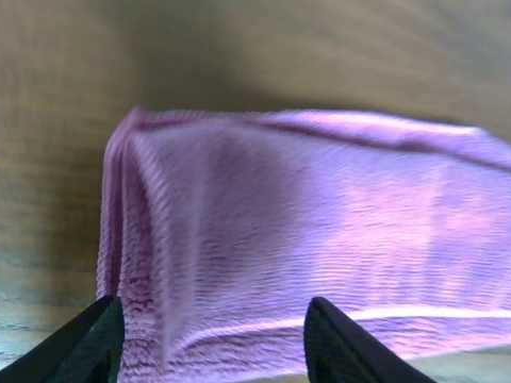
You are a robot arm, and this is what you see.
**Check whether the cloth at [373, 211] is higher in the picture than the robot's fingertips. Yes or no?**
Yes.

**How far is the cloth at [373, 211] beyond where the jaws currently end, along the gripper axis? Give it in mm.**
75 mm ahead.

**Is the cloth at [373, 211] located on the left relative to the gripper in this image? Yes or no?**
No

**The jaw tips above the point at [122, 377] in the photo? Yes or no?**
Yes.

